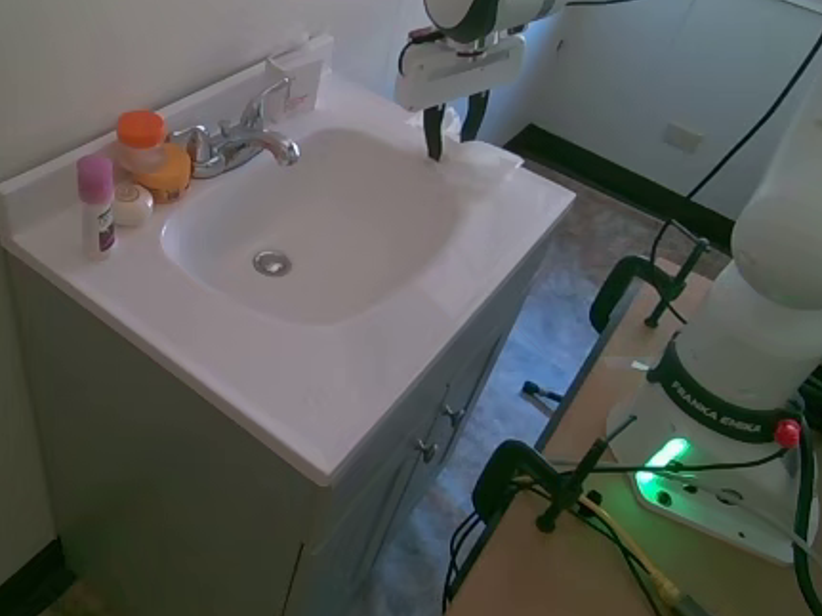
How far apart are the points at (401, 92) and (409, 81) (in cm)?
2.2
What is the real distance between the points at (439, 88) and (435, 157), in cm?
11.2
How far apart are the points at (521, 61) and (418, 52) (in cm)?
17.4
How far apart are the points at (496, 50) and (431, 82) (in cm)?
11.0
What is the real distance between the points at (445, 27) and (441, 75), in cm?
15.9
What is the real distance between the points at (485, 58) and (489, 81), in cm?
3.6
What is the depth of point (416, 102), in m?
0.983
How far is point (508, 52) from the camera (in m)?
1.023
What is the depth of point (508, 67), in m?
1.035
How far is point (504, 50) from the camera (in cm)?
101.7
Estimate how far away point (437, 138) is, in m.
1.050
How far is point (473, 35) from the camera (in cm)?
81.9
